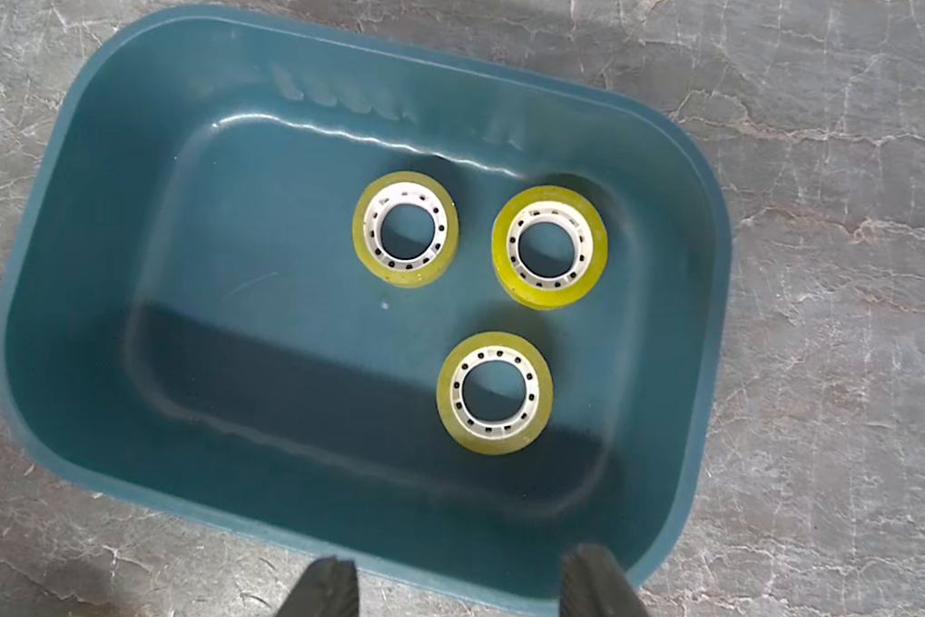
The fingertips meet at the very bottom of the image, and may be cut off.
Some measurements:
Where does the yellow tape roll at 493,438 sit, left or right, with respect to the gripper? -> right
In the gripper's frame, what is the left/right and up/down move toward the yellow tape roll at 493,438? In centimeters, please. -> 1.2cm right, then 8.2cm down
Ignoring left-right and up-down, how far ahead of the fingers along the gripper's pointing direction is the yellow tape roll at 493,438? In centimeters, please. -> 12.8cm
